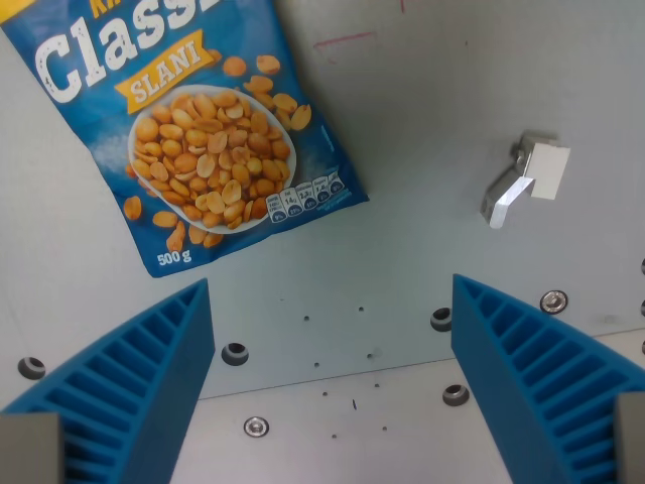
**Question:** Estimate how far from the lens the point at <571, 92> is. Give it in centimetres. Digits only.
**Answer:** 34.6

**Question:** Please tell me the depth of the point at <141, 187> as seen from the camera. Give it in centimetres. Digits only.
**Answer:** 34.7

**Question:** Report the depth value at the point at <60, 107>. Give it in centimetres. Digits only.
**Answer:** 32.2

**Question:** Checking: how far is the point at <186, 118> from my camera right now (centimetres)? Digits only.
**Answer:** 31.5

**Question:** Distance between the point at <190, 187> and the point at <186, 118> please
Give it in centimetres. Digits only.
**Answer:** 4.1

